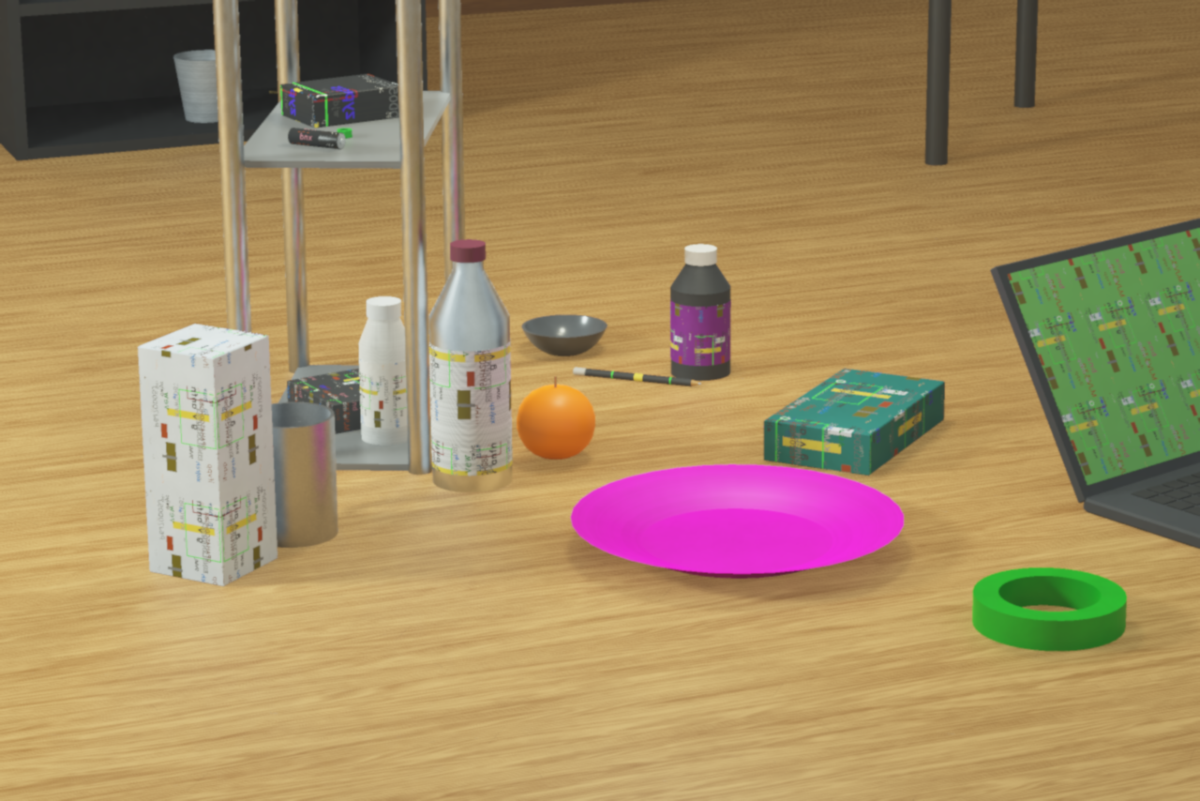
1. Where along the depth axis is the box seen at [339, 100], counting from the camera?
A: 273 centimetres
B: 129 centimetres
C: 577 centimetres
A: 273 centimetres
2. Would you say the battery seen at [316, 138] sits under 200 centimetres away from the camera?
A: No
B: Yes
A: No
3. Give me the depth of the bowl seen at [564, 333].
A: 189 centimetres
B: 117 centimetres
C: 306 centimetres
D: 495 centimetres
C: 306 centimetres
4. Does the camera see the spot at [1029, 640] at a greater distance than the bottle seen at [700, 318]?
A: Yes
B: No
B: No
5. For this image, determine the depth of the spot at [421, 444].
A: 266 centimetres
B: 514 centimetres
A: 266 centimetres
